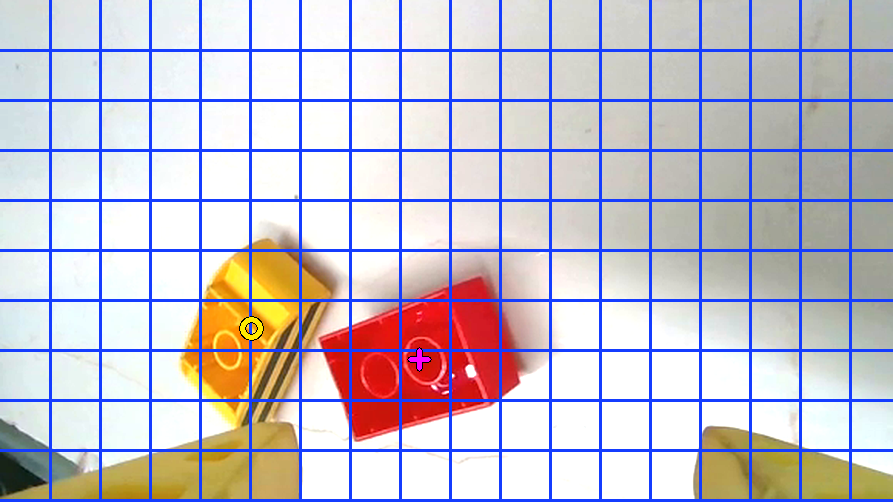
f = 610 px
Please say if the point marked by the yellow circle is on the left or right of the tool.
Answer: Should be left.
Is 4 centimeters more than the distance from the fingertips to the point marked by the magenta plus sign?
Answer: no
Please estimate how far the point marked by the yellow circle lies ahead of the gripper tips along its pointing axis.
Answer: Estimated 8.4 centimeters.
